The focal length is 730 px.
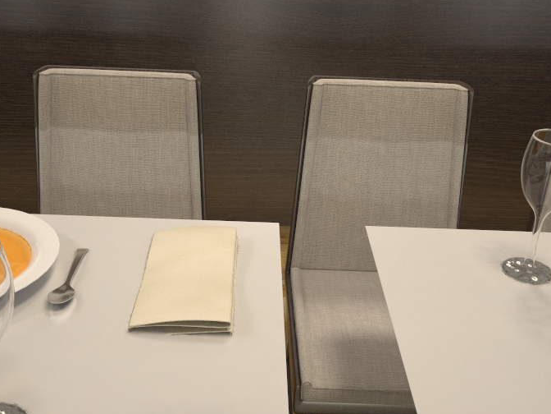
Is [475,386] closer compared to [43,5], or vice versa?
[475,386]

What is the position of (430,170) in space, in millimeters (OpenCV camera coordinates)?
(351, -83, 1662)

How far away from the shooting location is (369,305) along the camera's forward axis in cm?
159

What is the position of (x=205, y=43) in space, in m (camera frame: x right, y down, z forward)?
(-0.25, -0.58, 2.59)

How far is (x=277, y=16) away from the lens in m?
2.56

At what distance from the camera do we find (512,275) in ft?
3.82

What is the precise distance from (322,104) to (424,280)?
1.93 ft

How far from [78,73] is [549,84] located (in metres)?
1.82

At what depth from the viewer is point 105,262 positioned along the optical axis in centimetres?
114

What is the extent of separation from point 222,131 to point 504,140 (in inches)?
42.1

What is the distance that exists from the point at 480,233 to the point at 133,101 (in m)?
0.78

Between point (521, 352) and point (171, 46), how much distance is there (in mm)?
1912

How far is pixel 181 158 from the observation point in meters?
1.64

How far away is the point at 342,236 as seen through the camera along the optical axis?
5.62 ft

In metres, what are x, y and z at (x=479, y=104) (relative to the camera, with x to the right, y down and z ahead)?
(0.75, -0.38, 2.71)

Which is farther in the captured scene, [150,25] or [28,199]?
[28,199]

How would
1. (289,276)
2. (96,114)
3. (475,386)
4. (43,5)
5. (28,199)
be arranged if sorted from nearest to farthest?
(475,386), (96,114), (289,276), (43,5), (28,199)

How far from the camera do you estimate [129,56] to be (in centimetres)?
260

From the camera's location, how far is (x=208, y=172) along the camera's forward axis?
2811mm

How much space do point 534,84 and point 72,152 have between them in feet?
5.86

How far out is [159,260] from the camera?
1137 mm

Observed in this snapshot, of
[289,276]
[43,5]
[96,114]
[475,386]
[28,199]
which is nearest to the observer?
[475,386]

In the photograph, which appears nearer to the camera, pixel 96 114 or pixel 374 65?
pixel 96 114
